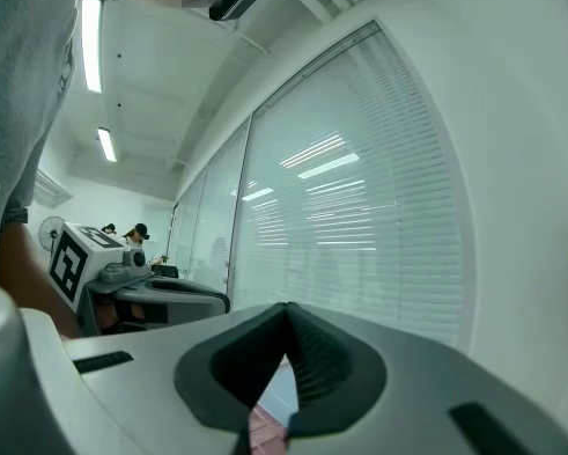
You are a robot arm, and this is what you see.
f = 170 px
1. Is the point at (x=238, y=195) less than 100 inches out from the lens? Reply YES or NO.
YES.
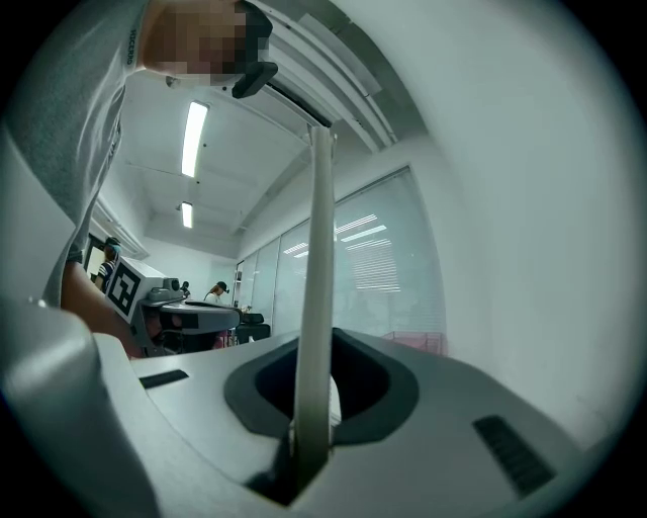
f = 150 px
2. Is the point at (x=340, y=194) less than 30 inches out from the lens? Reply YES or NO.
NO.
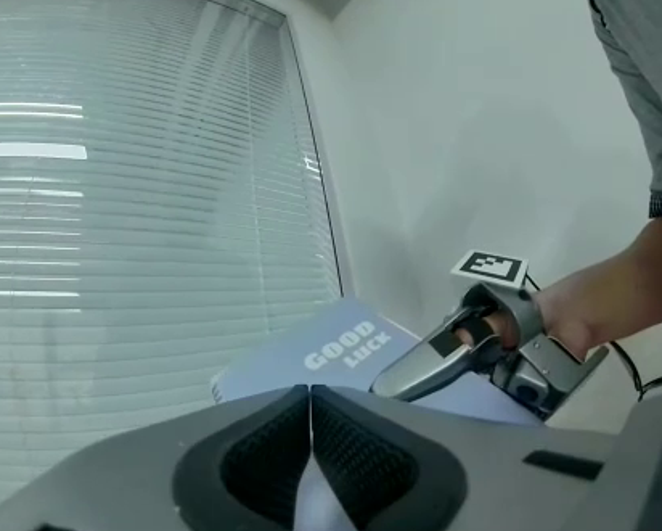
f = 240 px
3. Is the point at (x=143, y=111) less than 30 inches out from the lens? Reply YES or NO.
YES.
